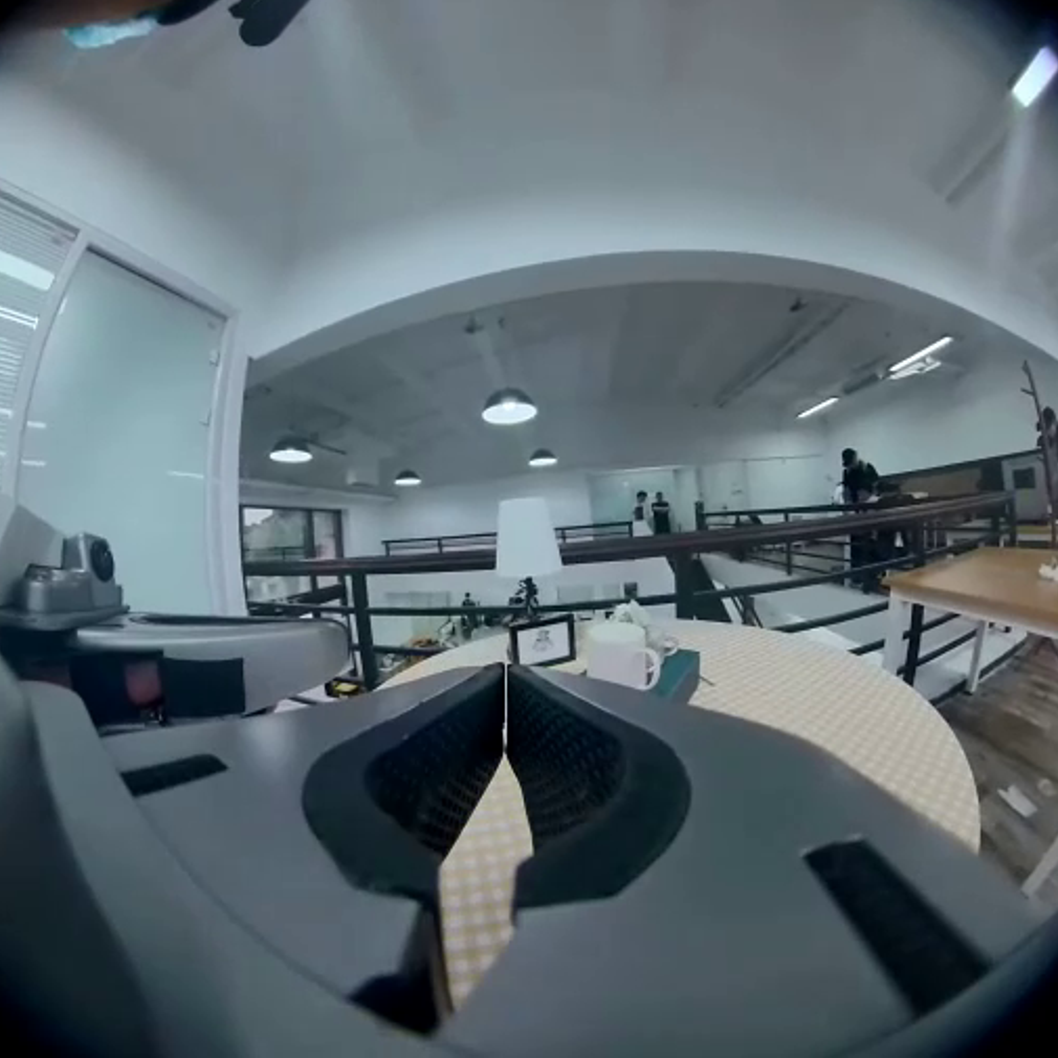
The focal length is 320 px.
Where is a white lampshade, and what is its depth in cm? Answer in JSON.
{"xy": [524, 539], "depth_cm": 67.5}
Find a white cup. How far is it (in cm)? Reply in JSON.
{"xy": [619, 654], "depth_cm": 39.8}
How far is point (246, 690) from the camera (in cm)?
7.8
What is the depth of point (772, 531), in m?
0.959
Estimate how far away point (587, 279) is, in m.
1.176
